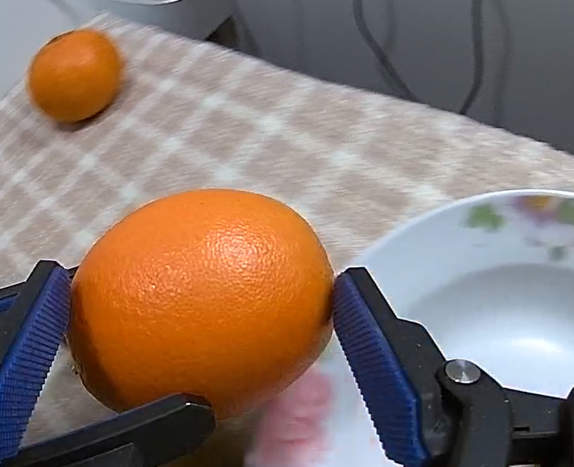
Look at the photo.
The camera is separated from the spot at pixel (410, 248) by 7.0 inches.
Relative to the camera, the spot at pixel (5, 371) sits at a depth of 2.9 inches.
The estimated depth of the spot at pixel (359, 46) from the camera is 19.2 inches.
Relative to the camera, the spot at pixel (489, 294) sits at a depth of 7.0 inches.
Looking through the camera, the spot at pixel (284, 399) is about 6.3 inches away.
The scene depth at the spot at pixel (144, 450) is 3.8 inches.
A string stretched from the spot at pixel (90, 54) to the spot at pixel (359, 46) would measure 11.9 inches.
